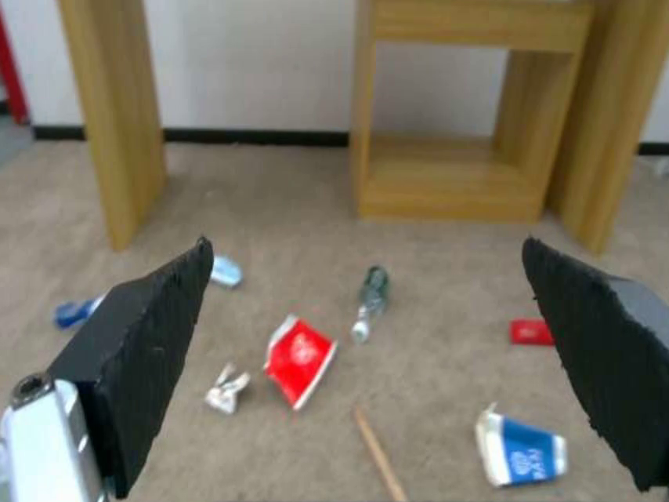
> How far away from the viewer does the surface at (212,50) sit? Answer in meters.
Depth: 1.406 meters.
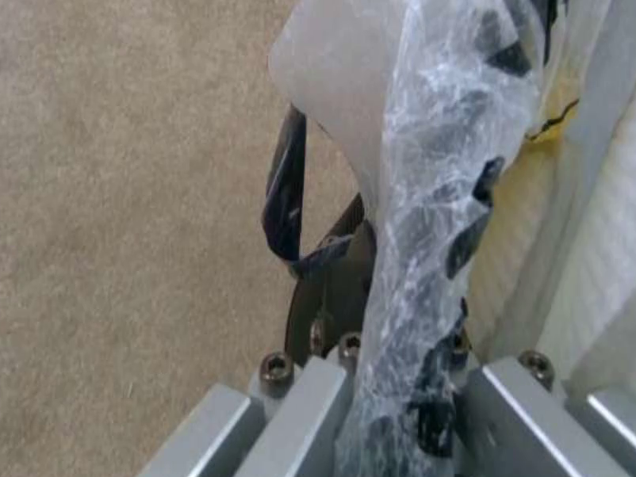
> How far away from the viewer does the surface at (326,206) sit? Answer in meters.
Depth: 0.467 meters.
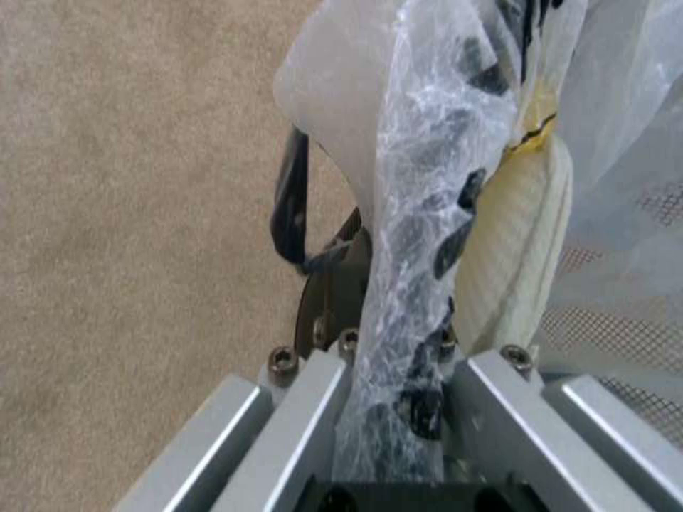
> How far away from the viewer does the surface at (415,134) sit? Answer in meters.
Depth: 0.087 meters.
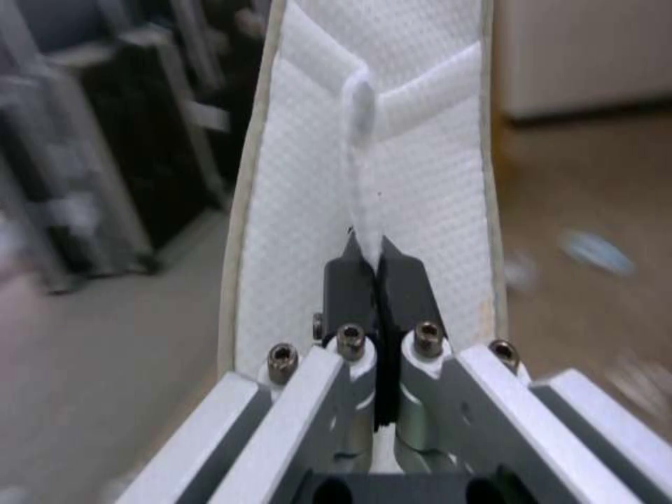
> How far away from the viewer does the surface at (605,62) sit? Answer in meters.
Depth: 1.183 meters.
